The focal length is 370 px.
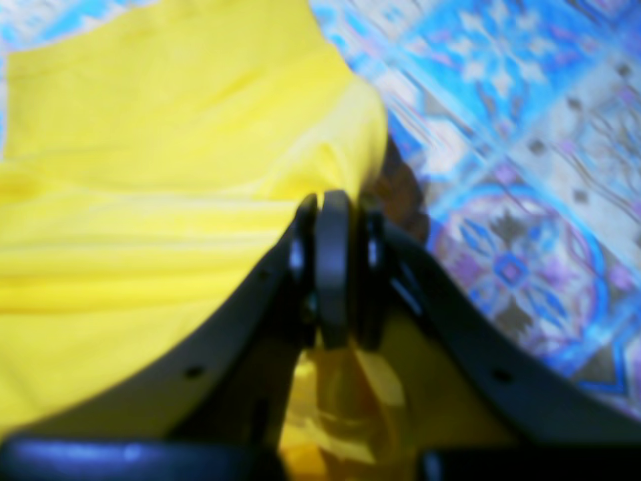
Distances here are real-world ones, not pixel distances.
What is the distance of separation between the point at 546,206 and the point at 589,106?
6.3cm

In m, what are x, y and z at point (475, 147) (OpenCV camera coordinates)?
(0.083, -0.049, 0.190)

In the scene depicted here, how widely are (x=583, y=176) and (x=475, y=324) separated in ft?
0.53

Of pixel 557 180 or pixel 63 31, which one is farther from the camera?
pixel 63 31

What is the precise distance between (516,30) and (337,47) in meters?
0.10

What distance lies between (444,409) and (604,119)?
19.9 centimetres

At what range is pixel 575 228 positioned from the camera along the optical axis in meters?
0.17

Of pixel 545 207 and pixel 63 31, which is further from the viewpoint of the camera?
pixel 63 31

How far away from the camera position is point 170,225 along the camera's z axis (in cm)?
17.2

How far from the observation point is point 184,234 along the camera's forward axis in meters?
0.17

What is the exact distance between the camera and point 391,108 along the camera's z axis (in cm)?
20.4

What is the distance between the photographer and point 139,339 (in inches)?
6.63

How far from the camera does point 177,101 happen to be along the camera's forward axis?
19.9 cm

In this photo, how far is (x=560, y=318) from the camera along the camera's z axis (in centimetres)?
16.3

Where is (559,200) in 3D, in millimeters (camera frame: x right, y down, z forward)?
(121, -20, 177)

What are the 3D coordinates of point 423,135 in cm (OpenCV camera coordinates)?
(5.7, -5.7, 19.7)

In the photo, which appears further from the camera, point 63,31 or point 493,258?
point 63,31

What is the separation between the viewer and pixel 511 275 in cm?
17.1

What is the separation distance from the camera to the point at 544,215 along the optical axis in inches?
6.93

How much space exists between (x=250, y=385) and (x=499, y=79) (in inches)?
8.20

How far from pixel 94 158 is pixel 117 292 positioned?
2.85 inches
